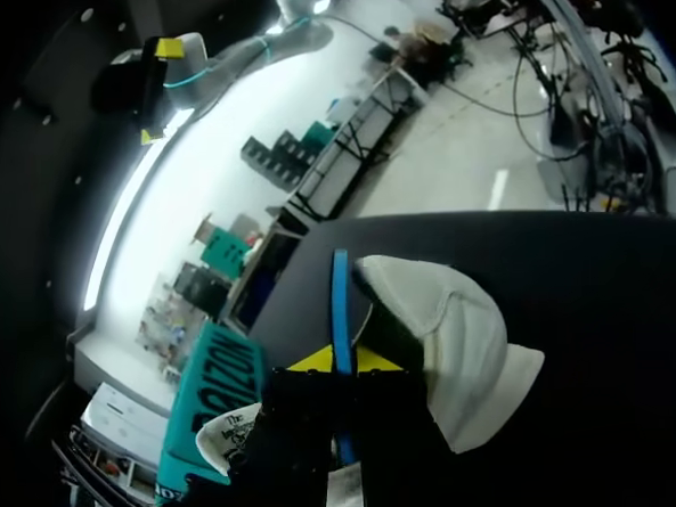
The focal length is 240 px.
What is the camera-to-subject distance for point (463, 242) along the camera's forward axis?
8.60 inches

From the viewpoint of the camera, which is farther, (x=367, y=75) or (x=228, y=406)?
(x=367, y=75)

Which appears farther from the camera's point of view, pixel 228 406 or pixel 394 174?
pixel 394 174

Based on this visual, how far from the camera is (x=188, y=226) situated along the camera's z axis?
8.386 ft

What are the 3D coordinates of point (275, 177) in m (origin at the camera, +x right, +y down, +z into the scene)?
(-0.702, -0.849, 2.532)

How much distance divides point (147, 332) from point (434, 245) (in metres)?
3.698

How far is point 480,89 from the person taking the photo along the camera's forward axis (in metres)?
1.804

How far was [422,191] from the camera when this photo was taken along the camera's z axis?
1.831 m

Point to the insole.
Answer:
(339, 294)

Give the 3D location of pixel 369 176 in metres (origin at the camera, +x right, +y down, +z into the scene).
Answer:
(0.420, -1.032, 3.072)

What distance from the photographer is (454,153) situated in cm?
170.9

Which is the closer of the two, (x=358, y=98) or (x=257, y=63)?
(x=257, y=63)

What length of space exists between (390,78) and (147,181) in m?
3.828

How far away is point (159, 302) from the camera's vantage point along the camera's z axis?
98.16 inches

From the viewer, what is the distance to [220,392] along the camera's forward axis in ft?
1.008

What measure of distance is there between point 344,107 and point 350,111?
0.289 ft

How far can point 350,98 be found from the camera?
272.4 centimetres

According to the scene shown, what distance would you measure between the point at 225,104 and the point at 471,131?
2.934 metres
